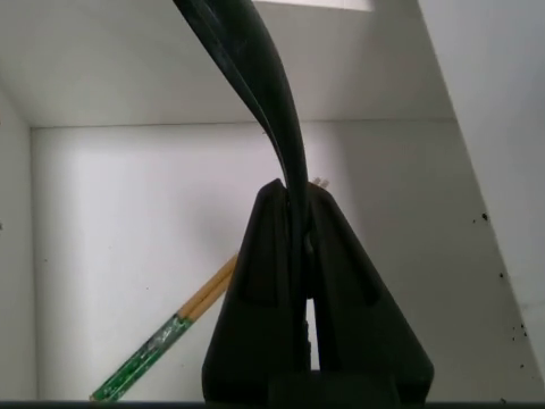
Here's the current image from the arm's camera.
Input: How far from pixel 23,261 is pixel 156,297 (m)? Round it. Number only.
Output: 0.09
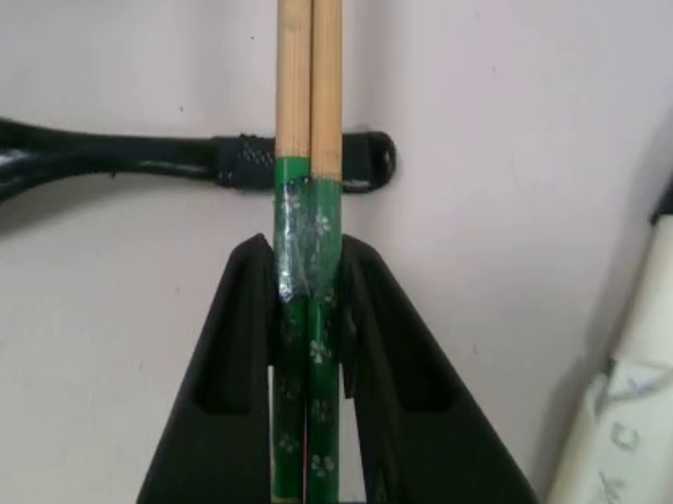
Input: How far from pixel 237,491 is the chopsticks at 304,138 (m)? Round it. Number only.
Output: 0.07
